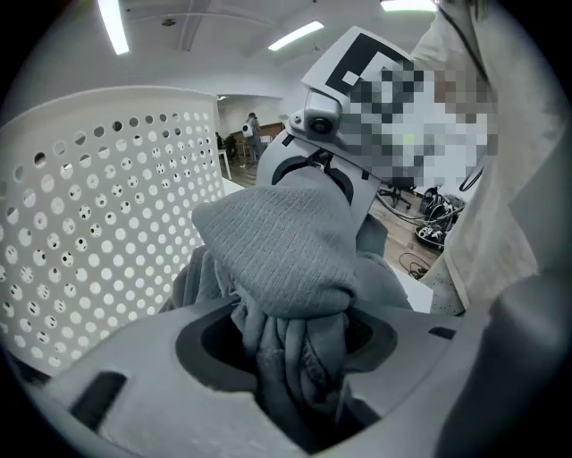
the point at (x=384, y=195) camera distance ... 2.06 m
